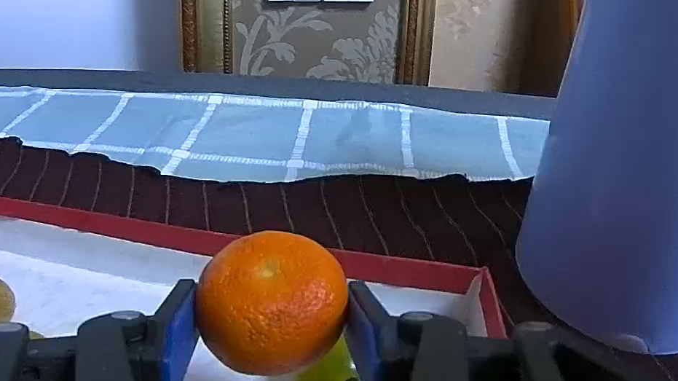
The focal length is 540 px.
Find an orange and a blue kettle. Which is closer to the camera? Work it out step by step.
Orange: at (271, 301), depth ≈ 12.2 cm
Blue kettle: at (675, 133), depth ≈ 19.3 cm
Depths: 12.2 < 19.3
Closer: orange
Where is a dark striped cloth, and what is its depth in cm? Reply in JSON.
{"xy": [362, 218], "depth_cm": 33.6}
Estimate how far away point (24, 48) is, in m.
0.871
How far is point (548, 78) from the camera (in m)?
0.900
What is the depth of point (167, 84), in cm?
56.9
